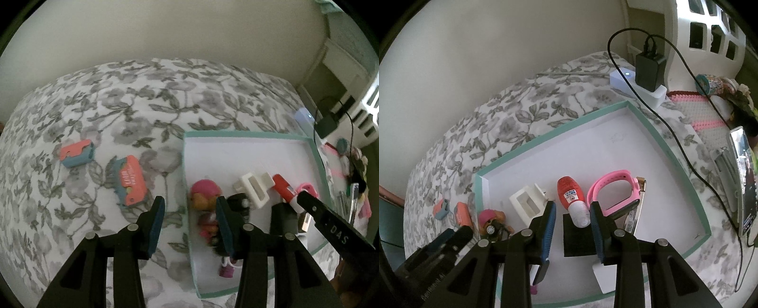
The direct distance between the white power strip @ (637,86) and the white cap @ (579,215) works out to 9.1 inches.
Measured from the camera, the white power strip @ (637,86) is 8.3 inches away.
The white plastic holder @ (529,206) and the point at (616,63) sit about 15.4 inches from each other.
A straight line from the black charger @ (649,70) to the black block @ (578,239) would be 10.0 inches long.
Measured from the camera, the closer of the black charger @ (649,70) and the black block @ (578,239) is the black block.
Seen from the camera, the white cap @ (579,215) lies at a depth of 5.2 inches.
